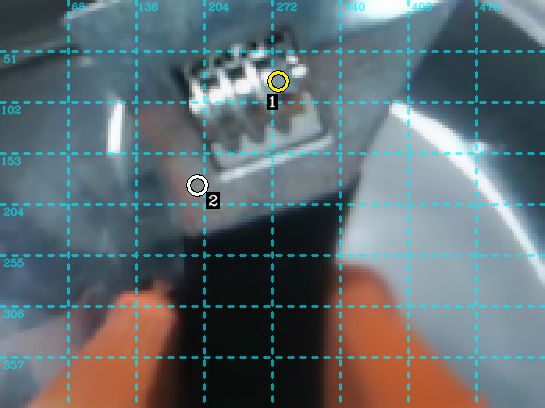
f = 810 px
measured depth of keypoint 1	4 in.
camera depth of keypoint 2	4 in.
